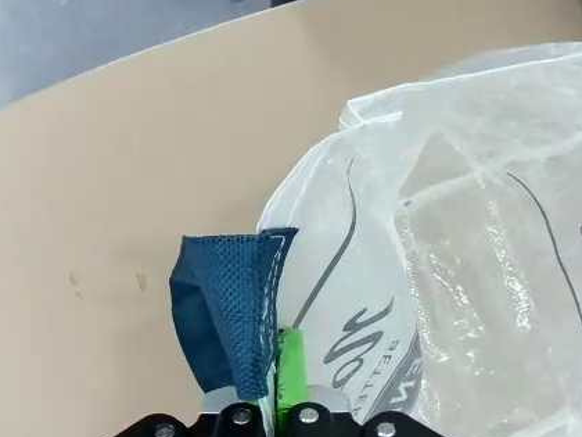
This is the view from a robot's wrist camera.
<question>In this picture, how far from the camera is the surface at <290, 97>, in inches?</question>
<answer>Relative to the camera, the surface at <290, 97> sits at a depth of 15.9 inches.</answer>
<question>From this vantage point, how far off is the surface at <154, 226>, in inches?</question>
<answer>Along the camera's viewing axis, the surface at <154, 226> is 15.2 inches out.</answer>
<question>How far away does the surface at <322, 71> sit from the point where this was shot, in inches?</question>
<answer>Measured from the camera, the surface at <322, 71> is 16.0 inches away.</answer>
<question>How far away does the surface at <56, 22> sit from the point where this was shot, in inches?</question>
<answer>The surface at <56, 22> lies at roughly 46.3 inches from the camera.</answer>
<question>For this image, is the camera closer to the surface at <65, 11> or not, when compared with the surface at <118, 390>?</question>
<answer>Nope.</answer>
<question>Can you tell how far the surface at <338, 258> is from the camera, in inches?</question>
<answer>The surface at <338, 258> is at a depth of 6.4 inches.</answer>
